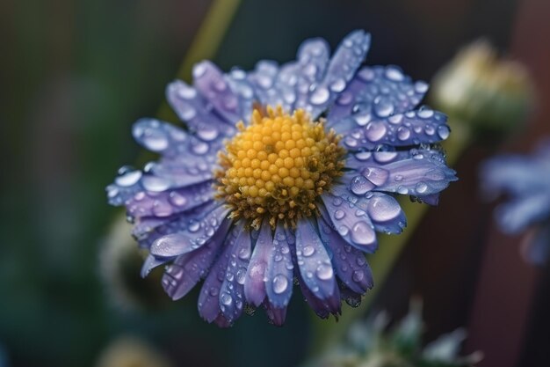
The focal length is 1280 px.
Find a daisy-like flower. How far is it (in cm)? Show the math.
Position in the image: (281, 179)
Edges: (141, 245), (426, 107)
Span in pixels = √((426 − 141)² + (245 − 107)²) = 317 px
Physical span ≈ 2.9 cm
Distance = focal length × physical span ÷ span in pixels = 1280 × 2.9 ÷ 317 = 11.7 cm
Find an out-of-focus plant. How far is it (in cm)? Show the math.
Position in the image: (483, 89)
Edges: (437, 75), (532, 103)
Span in pixels = √((532 − 437)² + (103 − 75)²) = 99 px
Physical span ≈ 1.2 cm
Distance = focal length × physical span ÷ span in pixels = 1280 × 1.2 ÷ 99 = 15.5 cm
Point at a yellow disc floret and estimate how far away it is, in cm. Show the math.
Position in the image: (278, 167)
Edges: (225, 201), (333, 132)
Span in pixels = √((333 − 225)² + (201 − 132)²) = 128 px
Physical span ≈ 1.2 cm
Distance = focal length × physical span ÷ span in pixels = 1280 × 1.2 ÷ 128 = 12.0 cm
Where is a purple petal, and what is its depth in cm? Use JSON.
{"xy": [401, 172], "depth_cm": 10.7}
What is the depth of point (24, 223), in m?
0.180
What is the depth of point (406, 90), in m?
0.115
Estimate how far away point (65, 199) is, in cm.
18.3
